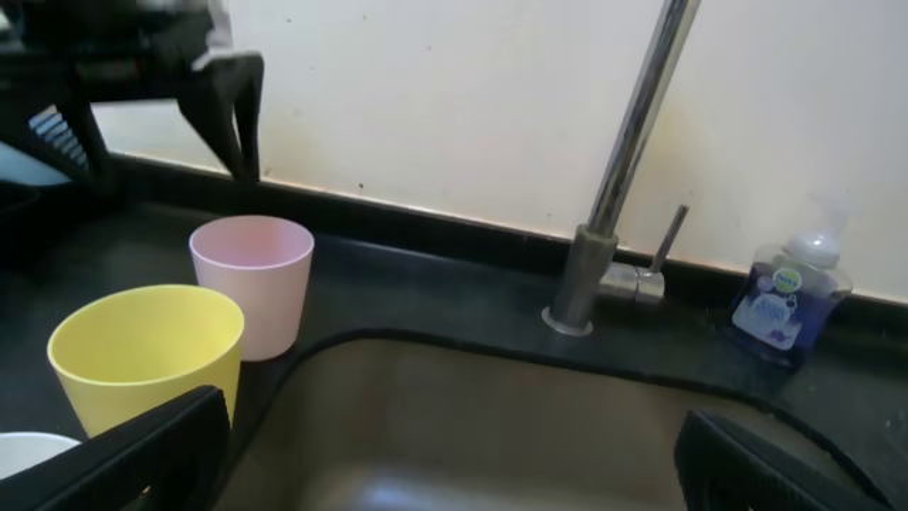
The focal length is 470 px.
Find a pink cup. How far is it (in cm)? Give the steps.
Location: (250, 249)
Endpoints: (251, 216), (251, 359)
Size in pixels = 359 - 216 = 143 px
Actual size: about 10.0 cm
Distance = focal length * actual size / size in pixels = 470 * 10.0 / 143 = 32.9 cm
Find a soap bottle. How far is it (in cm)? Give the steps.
Location: (796, 288)
Endpoints: (752, 349), (843, 212)
Size in pixels = sqrt((843 - 752)^2 + (349 - 212)^2) = 164 px
Actual size: about 15.2 cm
Distance = focal length * actual size / size in pixels = 470 * 15.2 / 164 = 43.6 cm
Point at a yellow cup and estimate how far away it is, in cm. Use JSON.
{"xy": [146, 345], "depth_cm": 25.3}
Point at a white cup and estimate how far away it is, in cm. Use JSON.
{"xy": [26, 447], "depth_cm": 23.5}
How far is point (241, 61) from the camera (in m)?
0.263
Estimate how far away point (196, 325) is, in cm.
26.1
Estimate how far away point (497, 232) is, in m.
0.503
